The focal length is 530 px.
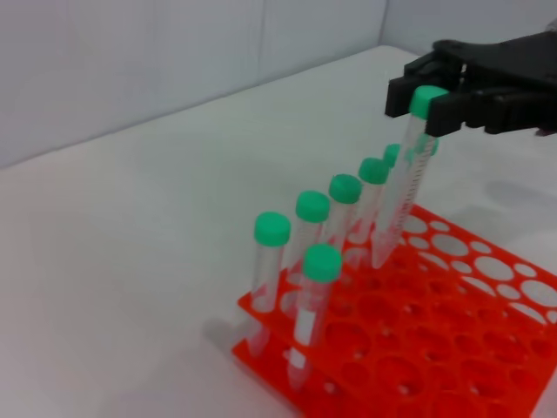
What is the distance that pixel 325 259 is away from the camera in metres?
0.282

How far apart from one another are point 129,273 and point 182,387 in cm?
11.6

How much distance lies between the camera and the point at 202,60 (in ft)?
2.204

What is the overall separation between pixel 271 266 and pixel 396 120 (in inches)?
19.47

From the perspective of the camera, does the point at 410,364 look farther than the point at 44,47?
No

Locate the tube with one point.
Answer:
[402, 192]

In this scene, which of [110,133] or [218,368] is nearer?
[218,368]

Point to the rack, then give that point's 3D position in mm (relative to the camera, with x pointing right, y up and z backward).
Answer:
(452,357), at (112, -91, -333)

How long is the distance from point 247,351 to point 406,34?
0.822m

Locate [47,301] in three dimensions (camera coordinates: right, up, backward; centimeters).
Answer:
(-16.3, -6.6, -38.8)

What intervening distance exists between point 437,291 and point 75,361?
0.254 metres

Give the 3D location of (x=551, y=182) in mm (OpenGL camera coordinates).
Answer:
(341, 35, -655)

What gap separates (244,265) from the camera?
452 millimetres

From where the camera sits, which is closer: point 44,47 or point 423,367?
point 423,367

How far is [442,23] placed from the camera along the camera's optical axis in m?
0.964

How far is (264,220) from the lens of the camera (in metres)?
0.301

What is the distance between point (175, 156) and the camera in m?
0.581

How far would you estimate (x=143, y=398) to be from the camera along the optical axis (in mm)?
335

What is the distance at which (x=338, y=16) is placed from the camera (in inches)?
34.87
